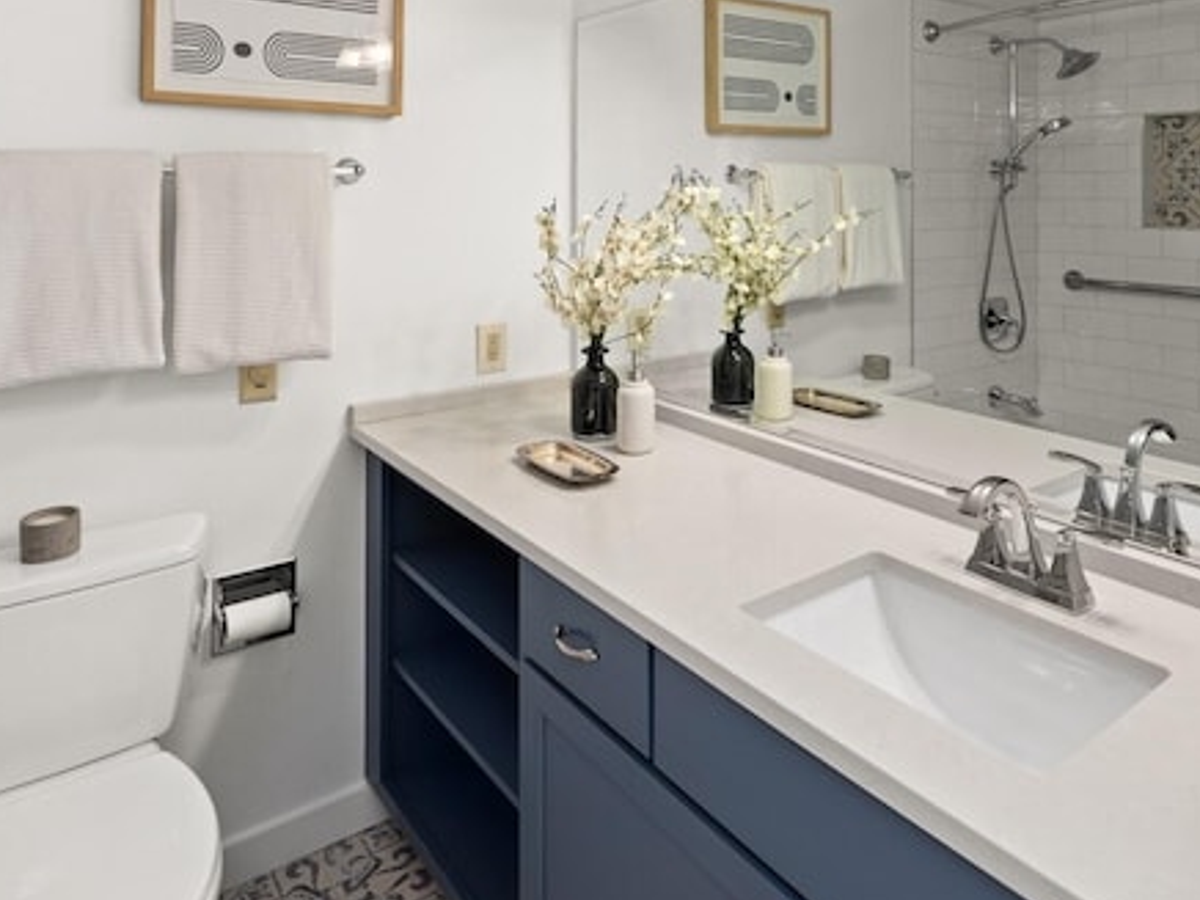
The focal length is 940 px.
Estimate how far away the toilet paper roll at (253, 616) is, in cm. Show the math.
Edge pixels: (221, 629), (294, 609)
True size ≈ 15.3 cm
Apparent size = sqrt((294 - 221)^2 + (629 - 609)^2) = 76 px
Distance = focal length * true size / apparent size = 940 * 15.3 / 76 = 189.2 cm
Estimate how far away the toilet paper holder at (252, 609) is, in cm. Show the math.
Edge pixels: (296, 562), (210, 656)
True size ≈ 26.1 cm
Apparent size = sqrt((296 - 210)^2 + (656 - 562)^2) = 127 px
Distance = focal length * true size / apparent size = 940 * 26.1 / 127 = 193.2 cm
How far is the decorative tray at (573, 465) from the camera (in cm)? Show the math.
Edge pixels: (517, 447), (612, 479)
True size ≈ 18.4 cm
Apparent size = sqrt((612 - 517)^2 + (479 - 447)^2) = 100 px
Distance = focal length * true size / apparent size = 940 * 18.4 / 100 = 173.0 cm
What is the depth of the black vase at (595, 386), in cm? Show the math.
Edge pixels: (594, 334), (594, 438)
True size ≈ 21.6 cm
Apparent size = 438 - 334 = 104 px
Distance = focal length * true size / apparent size = 940 * 21.6 / 104 = 195.2 cm
